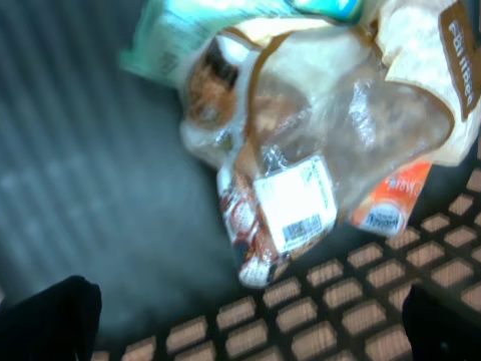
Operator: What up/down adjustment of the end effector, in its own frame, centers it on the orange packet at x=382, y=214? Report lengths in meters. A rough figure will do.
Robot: Down by 0.06 m.
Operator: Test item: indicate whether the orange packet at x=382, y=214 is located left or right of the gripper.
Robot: right
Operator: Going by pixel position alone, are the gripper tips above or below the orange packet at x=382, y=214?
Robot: Below.
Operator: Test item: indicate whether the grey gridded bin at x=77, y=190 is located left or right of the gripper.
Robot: left
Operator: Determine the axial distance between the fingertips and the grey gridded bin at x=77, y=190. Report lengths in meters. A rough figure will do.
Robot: Approx. 0.10 m.
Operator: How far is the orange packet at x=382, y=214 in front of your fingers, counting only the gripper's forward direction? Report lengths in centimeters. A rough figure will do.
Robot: Approx. 14 cm.
